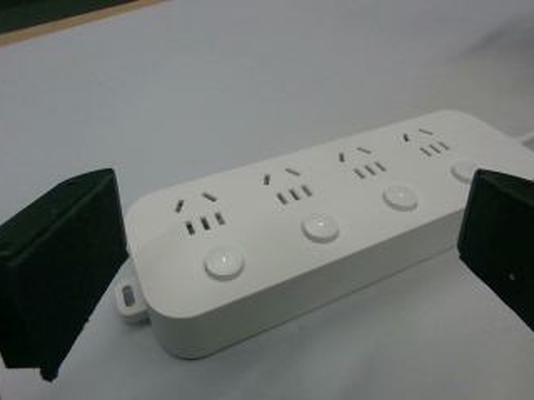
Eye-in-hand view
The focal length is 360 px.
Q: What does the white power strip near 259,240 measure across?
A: 71 mm
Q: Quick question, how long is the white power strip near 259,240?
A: 215 mm
